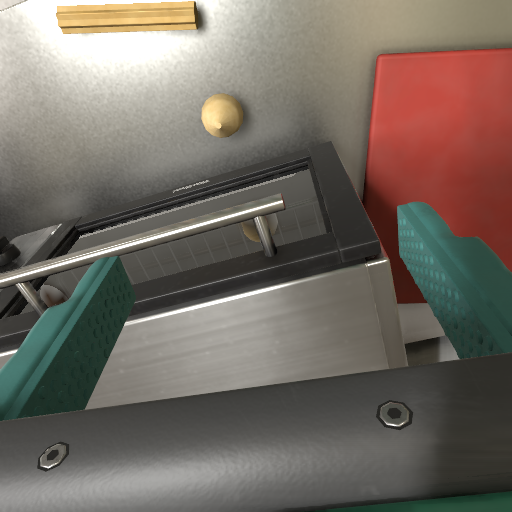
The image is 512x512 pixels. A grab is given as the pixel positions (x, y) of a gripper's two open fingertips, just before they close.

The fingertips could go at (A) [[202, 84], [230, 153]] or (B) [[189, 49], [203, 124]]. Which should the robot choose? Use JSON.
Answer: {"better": "A", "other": "finger_hits_object"}

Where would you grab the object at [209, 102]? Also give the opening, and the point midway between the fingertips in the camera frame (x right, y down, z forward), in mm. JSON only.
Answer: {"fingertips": [[197, 137], [247, 96]], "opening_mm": 72, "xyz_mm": [-38, -153, 457]}

